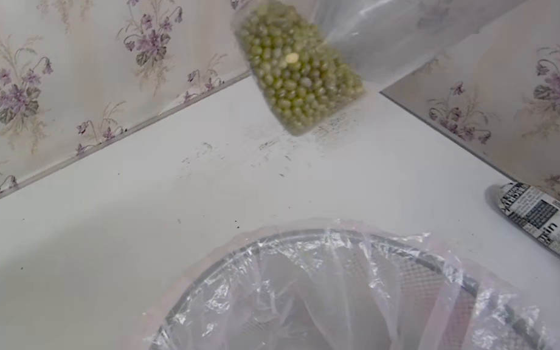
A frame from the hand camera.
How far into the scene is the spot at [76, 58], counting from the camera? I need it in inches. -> roughly 21.8 inches
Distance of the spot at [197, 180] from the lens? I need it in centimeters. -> roughly 63.2 centimeters
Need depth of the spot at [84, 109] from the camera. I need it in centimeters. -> roughly 60.4 centimeters
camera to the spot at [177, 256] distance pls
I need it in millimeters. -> roughly 539 millimeters
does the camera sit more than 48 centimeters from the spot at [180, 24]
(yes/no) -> yes
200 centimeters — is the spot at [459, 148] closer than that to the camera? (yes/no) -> yes
